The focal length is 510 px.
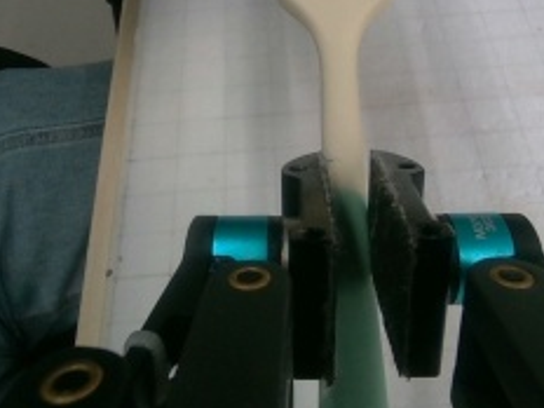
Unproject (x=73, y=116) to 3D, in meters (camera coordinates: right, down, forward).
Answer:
(-0.130, -0.058, 0.340)

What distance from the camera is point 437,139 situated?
238 millimetres

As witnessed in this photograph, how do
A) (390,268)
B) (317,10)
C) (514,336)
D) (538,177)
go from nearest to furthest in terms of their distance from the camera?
(514,336) < (390,268) < (317,10) < (538,177)

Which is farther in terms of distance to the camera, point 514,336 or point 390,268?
point 390,268

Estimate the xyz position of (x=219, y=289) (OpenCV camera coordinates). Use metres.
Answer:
(-0.007, 0.011, 0.066)

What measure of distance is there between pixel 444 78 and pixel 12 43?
118.4 centimetres

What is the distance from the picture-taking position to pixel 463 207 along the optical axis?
0.725 feet

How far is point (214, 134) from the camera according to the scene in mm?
250

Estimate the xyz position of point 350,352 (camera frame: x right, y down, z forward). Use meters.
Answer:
(0.013, 0.025, 0.086)

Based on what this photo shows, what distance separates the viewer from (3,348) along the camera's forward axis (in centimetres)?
34.8

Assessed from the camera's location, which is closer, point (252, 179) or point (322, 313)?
point (322, 313)

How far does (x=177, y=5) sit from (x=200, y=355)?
0.276 meters

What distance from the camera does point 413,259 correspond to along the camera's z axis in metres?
0.072

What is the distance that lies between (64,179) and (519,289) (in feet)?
1.045

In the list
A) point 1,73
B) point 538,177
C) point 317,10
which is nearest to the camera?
point 317,10

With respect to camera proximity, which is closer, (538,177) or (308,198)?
(308,198)

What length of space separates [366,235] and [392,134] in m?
0.154

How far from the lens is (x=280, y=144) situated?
24.5cm

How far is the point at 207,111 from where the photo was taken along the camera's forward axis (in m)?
0.257

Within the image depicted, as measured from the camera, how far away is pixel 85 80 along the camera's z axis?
1.167ft

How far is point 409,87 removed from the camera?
0.253 meters

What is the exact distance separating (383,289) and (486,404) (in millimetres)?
25
